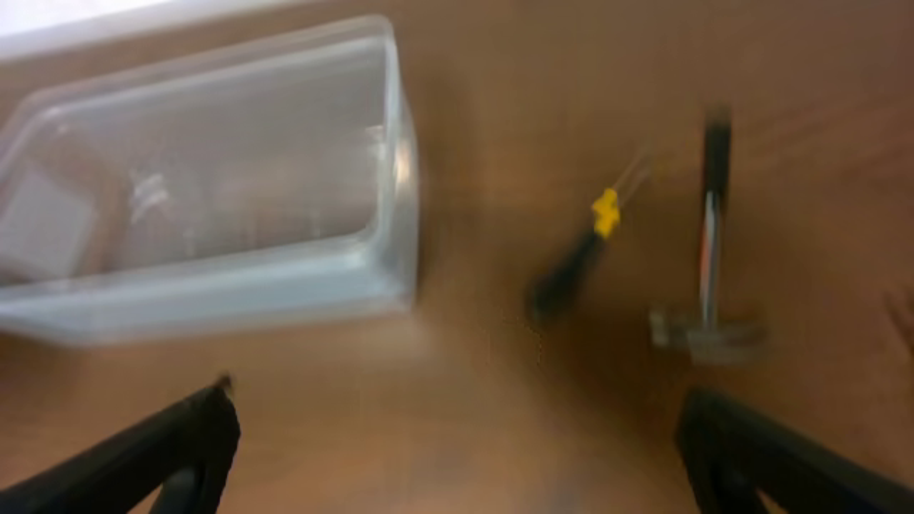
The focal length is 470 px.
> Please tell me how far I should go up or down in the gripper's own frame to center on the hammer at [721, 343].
It's 90mm down in the gripper's frame.
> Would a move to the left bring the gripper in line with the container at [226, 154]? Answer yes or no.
yes
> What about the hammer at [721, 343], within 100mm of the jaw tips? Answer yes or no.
no
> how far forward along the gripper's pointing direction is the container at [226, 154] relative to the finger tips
About 361mm along the axis.
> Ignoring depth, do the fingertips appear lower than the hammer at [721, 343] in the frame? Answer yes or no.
Yes.
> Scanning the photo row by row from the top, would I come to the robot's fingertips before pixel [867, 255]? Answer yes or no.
No.
